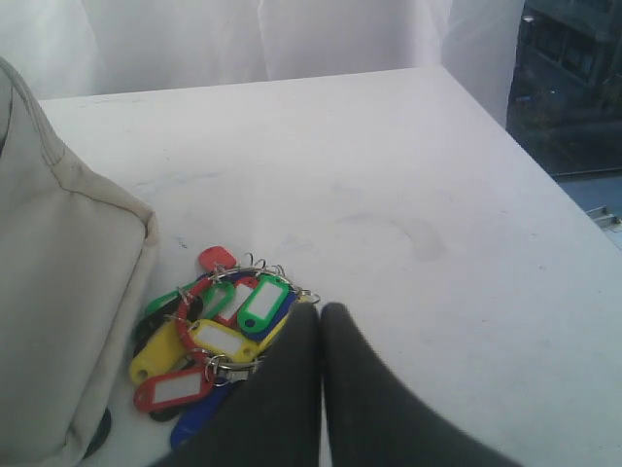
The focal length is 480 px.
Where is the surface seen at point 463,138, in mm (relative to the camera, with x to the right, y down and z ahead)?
(179, -86, 562)

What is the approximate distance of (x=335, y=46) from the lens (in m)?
0.769

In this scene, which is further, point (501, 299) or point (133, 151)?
point (133, 151)

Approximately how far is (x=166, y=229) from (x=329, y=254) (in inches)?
6.03

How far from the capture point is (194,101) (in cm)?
69.4

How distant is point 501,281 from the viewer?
36.5 cm

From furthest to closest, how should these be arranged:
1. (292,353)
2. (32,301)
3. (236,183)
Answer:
(236,183)
(32,301)
(292,353)

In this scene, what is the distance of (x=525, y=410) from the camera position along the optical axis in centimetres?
27.8

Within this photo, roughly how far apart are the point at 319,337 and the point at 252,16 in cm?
72.1

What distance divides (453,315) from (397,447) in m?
0.294

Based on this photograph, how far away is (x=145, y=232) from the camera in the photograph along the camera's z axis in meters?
0.405

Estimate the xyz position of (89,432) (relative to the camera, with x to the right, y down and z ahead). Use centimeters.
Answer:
(-12.0, 12.0, 26.4)

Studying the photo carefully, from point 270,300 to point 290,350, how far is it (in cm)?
25.3

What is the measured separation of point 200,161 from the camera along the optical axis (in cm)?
54.1

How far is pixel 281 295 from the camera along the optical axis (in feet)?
1.136

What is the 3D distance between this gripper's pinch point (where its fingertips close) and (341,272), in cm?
26.2

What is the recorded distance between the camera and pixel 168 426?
0.916ft

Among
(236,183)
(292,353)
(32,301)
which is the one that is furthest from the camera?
(236,183)

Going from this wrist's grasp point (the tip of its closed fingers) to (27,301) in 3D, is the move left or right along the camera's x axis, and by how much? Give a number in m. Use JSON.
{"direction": "left", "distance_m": 0.166}

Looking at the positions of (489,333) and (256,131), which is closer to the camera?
(489,333)

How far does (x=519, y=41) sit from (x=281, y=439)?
815mm

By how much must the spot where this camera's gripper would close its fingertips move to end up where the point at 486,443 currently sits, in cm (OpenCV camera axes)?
(9.4, 9.2, 14.3)

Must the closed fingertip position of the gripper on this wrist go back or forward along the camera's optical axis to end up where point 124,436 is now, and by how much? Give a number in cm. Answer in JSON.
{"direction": "forward", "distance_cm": 15.4}

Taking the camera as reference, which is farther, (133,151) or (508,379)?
(133,151)

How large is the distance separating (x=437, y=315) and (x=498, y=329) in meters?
0.040

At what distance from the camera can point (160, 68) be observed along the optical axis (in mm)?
774

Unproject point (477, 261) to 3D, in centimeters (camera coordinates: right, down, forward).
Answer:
(13.4, 3.9, 38.5)
